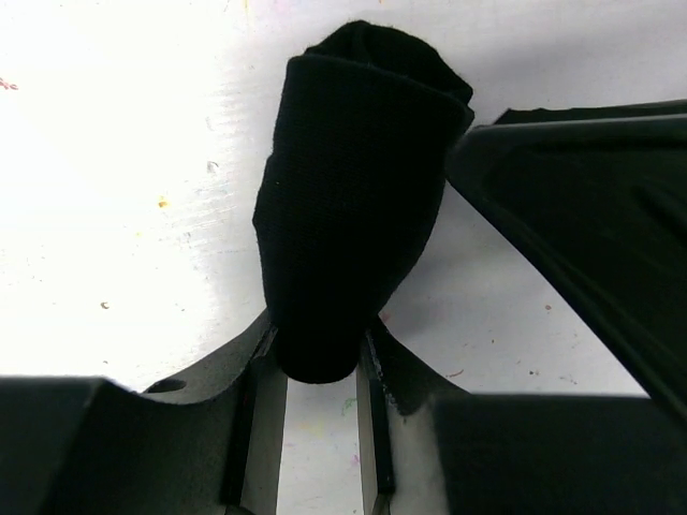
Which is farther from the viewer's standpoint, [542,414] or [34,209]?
[34,209]

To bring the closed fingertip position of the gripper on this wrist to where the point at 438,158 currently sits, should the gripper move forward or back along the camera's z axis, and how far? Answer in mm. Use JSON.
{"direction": "back", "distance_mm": 45}

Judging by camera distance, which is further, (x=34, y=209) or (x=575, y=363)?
(x=575, y=363)

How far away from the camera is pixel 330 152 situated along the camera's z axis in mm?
101

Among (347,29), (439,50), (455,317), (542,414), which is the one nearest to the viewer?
(542,414)

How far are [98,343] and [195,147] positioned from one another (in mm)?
81

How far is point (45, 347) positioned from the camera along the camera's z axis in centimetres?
15.1

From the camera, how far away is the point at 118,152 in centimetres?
13.8

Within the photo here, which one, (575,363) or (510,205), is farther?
(575,363)

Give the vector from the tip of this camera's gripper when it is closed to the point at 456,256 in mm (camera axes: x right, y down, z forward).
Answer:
(51, -19, 17)

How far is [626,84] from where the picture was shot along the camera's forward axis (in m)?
0.158

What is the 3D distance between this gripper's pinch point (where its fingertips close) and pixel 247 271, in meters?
0.032

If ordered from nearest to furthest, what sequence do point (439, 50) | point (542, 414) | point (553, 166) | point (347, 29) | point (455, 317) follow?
point (542, 414) < point (553, 166) < point (347, 29) < point (439, 50) < point (455, 317)

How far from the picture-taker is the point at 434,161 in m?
0.104

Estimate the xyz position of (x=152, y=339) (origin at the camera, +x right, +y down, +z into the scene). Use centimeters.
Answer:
(-7.1, 3.0, 15.7)

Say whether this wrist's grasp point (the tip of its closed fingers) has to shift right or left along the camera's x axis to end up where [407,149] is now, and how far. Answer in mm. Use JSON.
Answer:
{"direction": "right", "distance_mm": 22}

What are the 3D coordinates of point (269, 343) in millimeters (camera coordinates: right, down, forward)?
(-18, 21, 103)

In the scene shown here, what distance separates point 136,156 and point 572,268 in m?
0.132

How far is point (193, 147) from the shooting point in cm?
14.1

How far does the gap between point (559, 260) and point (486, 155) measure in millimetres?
24

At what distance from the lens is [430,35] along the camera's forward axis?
0.468ft

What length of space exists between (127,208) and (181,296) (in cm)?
3.6

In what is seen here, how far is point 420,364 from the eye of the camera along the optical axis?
0.090 meters

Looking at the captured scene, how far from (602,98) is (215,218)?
15.2cm

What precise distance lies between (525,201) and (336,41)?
74mm

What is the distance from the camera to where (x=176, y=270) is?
0.151 meters

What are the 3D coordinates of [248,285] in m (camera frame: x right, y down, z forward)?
(-0.035, 0.010, 0.157)
